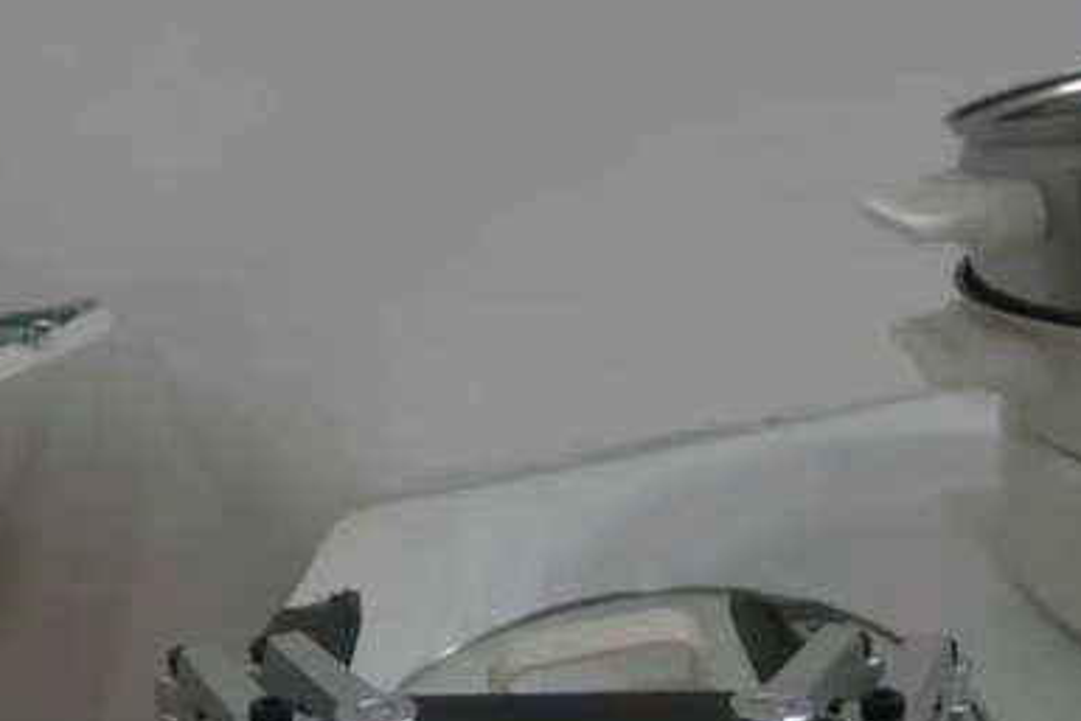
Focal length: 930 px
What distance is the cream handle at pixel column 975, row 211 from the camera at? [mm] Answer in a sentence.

I'd estimate 340 mm.

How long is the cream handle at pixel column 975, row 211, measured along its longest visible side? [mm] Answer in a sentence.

It measures roughly 66 mm.

